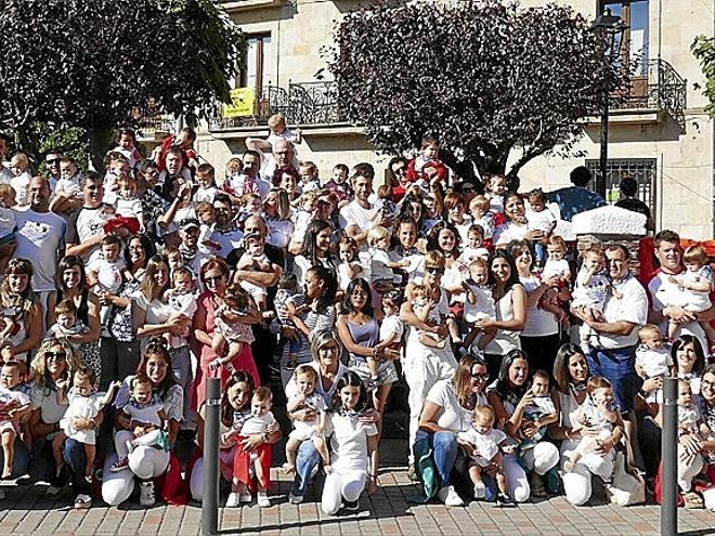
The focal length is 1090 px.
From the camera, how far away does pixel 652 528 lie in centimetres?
720

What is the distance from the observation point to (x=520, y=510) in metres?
7.63

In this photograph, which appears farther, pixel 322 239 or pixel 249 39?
pixel 249 39

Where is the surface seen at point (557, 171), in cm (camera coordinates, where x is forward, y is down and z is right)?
(2321, -206, 427)

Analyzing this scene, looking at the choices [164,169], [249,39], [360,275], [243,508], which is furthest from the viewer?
[249,39]

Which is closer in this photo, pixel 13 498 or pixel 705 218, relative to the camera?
pixel 13 498

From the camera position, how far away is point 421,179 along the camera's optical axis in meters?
11.2

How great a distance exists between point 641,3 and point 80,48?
13467mm

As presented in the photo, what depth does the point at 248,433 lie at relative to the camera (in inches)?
302

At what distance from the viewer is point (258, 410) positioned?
25.4 ft

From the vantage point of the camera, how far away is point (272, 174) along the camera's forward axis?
11.3 m

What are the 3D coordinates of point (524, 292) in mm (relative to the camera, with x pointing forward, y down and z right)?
(8597, 197, 1323)

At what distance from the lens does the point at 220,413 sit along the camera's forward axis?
7249 mm

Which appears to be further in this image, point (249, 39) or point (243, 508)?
point (249, 39)

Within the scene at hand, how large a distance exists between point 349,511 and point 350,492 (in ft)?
0.49

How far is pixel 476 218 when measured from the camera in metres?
10.1

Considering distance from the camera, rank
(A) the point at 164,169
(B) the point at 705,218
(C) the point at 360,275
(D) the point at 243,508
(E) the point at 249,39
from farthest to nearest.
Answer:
(E) the point at 249,39 → (B) the point at 705,218 → (A) the point at 164,169 → (C) the point at 360,275 → (D) the point at 243,508

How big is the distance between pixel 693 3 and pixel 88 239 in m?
16.2

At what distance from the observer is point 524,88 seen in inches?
561

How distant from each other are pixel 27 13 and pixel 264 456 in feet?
25.2

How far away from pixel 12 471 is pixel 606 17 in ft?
34.4

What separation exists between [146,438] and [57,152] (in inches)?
170

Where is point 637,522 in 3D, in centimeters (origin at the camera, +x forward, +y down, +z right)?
(735, 172, 190)
